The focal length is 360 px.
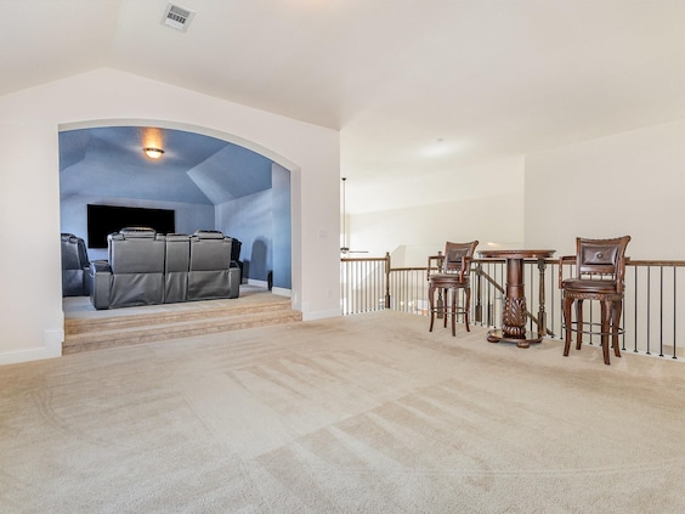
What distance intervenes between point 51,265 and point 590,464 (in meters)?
4.57

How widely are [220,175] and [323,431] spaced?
8036 mm

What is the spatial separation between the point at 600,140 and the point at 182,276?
7047 mm

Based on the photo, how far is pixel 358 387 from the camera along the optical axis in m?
2.66

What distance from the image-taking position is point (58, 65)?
333cm

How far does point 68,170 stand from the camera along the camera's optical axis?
28.2 ft

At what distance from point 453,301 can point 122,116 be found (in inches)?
168

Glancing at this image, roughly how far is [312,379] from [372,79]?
310 centimetres

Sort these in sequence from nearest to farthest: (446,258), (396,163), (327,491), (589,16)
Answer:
(327,491)
(589,16)
(446,258)
(396,163)

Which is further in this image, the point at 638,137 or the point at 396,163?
the point at 396,163

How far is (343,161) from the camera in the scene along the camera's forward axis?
7.46 m

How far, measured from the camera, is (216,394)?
259 centimetres

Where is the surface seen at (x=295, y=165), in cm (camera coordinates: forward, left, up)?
(524, 67, 132)

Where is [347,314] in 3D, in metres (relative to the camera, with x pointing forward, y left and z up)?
(5.85, -0.10, -0.93)

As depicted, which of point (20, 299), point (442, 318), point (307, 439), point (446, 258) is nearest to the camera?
point (307, 439)

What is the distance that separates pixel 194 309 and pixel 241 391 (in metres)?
2.69

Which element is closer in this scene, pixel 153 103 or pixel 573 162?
pixel 153 103

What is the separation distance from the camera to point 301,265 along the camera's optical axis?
528 cm

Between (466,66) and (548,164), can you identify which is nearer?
(466,66)

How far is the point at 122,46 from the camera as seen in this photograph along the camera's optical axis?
3.37 meters

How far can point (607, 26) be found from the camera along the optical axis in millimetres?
2854

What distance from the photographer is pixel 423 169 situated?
803 cm

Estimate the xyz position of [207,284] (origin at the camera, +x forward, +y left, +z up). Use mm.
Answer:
(5928, 2185, -455)
